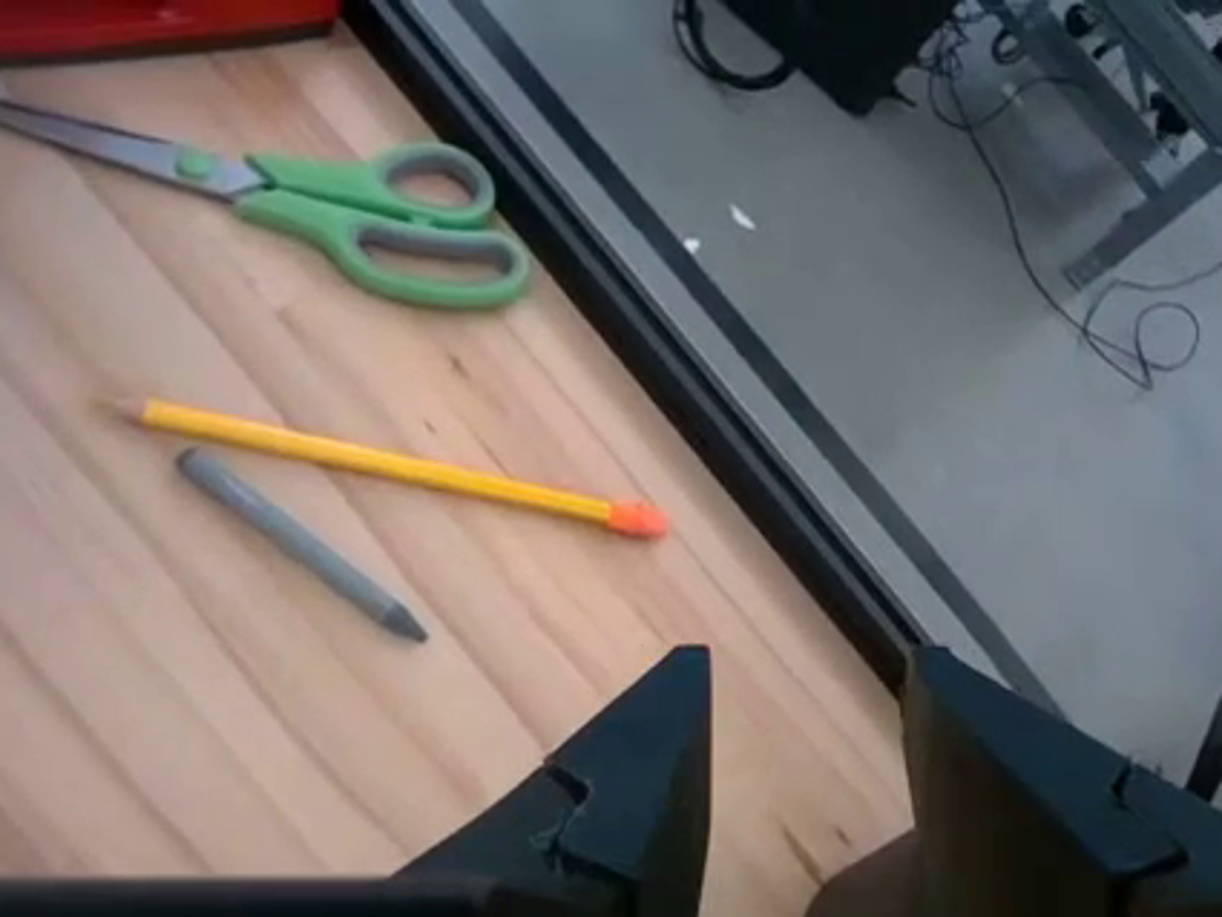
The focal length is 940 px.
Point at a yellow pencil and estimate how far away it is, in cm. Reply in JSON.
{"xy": [636, 518], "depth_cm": 34.7}
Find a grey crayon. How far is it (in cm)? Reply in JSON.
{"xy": [202, 469], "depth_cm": 27.4}
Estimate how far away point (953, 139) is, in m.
2.491
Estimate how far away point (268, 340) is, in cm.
30.8
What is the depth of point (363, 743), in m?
0.269
